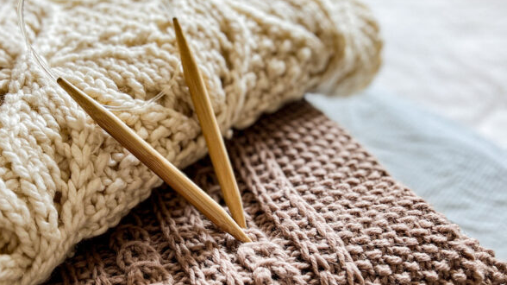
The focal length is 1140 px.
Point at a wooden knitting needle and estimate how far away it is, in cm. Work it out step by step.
Position in the image: (210, 128)
Opposite edges: (175, 18), (242, 227)
Apparent size = sqrt((242 - 175)^2 + (227 - 18)^2) = 219 px
Real size: about 11.5 cm
Depth = focal length * real size / apparent size = 1140 * 11.5 / 219 = 59.9 cm
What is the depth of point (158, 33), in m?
0.612
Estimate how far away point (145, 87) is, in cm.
60.0
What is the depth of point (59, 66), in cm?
60.0
